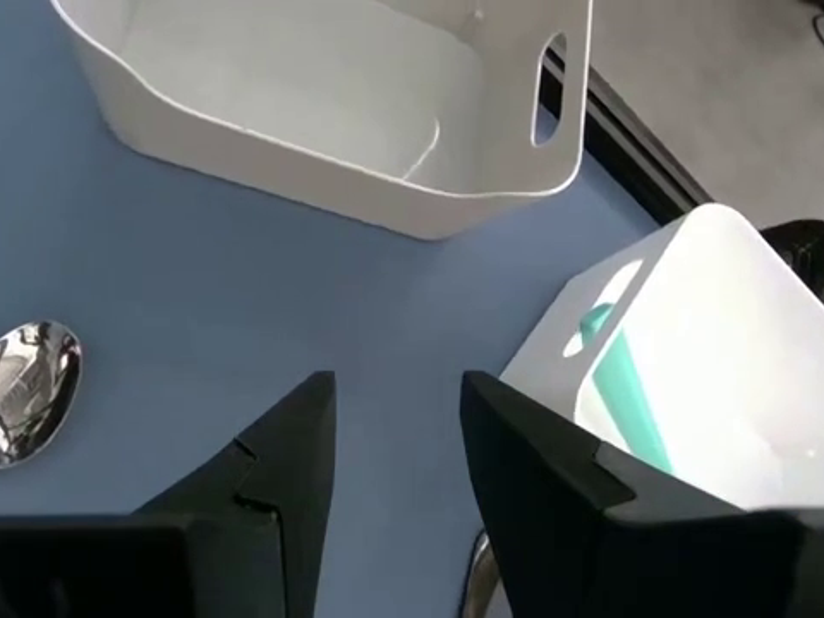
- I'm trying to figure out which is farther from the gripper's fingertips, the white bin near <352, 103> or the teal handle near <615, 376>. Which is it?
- the white bin
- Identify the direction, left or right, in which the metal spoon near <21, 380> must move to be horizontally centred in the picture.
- right
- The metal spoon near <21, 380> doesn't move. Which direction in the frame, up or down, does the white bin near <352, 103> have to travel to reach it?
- down
